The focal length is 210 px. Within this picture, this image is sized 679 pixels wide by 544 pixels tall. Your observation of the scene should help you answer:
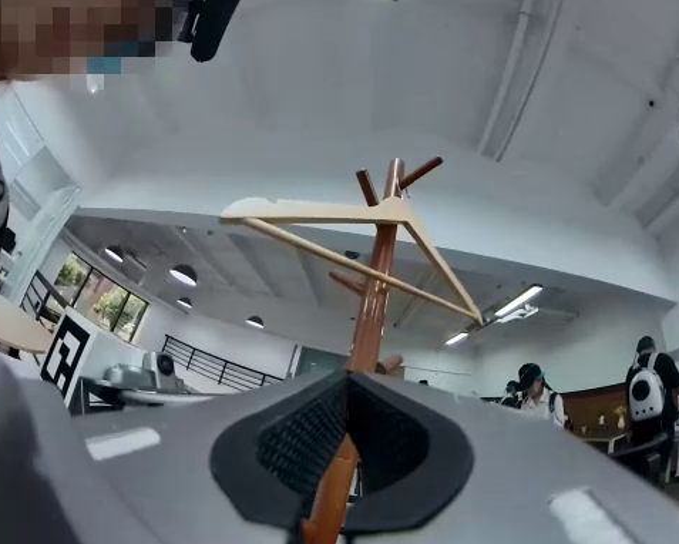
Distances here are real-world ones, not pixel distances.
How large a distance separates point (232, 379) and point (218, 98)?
24.277ft

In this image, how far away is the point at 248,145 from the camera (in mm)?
2023

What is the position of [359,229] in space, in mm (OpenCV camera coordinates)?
(123, -262, 1314)

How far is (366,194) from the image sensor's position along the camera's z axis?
29.6cm

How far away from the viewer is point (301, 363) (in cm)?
650.4

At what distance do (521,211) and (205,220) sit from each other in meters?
2.56

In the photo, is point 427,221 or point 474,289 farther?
point 474,289

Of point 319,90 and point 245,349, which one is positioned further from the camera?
point 245,349

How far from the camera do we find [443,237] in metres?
1.27

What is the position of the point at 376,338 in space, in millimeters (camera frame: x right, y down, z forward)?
(41, 74, 232)

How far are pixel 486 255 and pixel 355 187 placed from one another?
40.93 inches

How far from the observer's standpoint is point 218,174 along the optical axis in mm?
1799

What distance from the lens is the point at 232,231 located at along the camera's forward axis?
1630 mm

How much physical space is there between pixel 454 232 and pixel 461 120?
1330 mm

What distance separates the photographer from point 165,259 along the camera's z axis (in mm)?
5858

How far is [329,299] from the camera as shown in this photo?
6.51 meters
